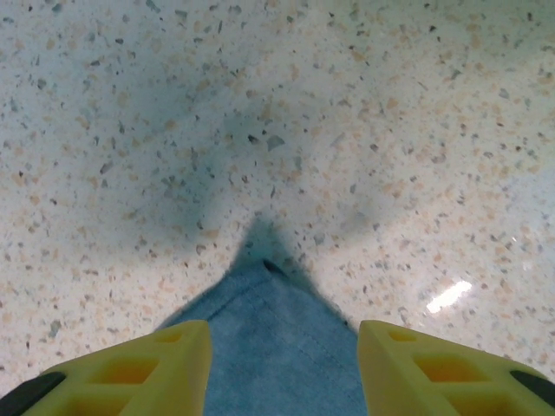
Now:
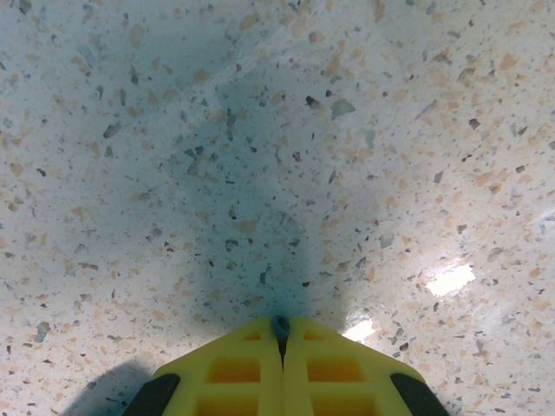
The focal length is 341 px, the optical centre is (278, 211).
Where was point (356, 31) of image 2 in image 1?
[280, 88]
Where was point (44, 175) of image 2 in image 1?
[55, 204]
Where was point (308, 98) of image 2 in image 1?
[249, 136]
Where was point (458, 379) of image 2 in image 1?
hidden
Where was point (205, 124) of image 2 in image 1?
[175, 159]
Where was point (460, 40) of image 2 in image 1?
[355, 90]
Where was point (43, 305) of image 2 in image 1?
[55, 306]
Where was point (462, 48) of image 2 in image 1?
[357, 95]
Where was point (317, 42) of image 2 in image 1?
[252, 96]
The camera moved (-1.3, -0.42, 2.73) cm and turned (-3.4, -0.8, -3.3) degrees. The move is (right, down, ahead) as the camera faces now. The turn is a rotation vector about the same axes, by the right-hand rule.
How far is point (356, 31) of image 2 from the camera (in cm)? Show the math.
Same point in image 1: (280, 88)
Lens distortion: small
Without the rotation = (280, 88) rotated by (3.4, 0.8, 3.3) degrees = (293, 65)
Parallax in x = 293 - 356 = -63 px
Pixels from centre = 293 - 278 = 15 px
Depth = (focal length · move right - pixels from centre · move ahead) / parallax = (341 · (-1.3) - 15 · 2.73) / (-63) = (-443.3 - 40.95) / (-63) = -484.25 / (-63) = 7.7 cm
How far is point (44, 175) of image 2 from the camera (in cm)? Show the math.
Same point in image 1: (55, 204)
Lens distortion: small
Without the rotation = (55, 204) rotated by (3.4, 0.8, 3.3) degrees = (62, 171)
Parallax in x = 62 - 44 = 18 px
Pixels from centre = 62 - 278 = -216 px
Depth = (focal length · move right - pixels from centre · move ahead) / parallax = (341 · (-1.3) - (-216) · 2.73) / 18 = (-443.3 - (-589.68)) / 18 = 146.38 / 18 = 8.1 cm
